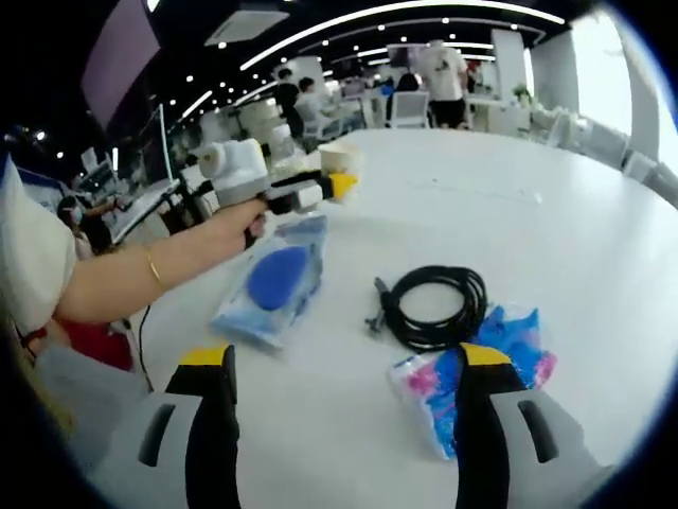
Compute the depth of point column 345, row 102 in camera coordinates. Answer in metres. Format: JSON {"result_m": 2.945}
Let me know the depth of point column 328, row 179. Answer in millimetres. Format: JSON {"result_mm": 270}
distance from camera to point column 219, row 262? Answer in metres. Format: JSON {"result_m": 0.232}
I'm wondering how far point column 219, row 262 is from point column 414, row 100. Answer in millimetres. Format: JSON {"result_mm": 2425}
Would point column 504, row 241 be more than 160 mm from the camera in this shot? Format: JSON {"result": true}
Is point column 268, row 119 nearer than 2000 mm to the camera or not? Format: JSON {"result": false}
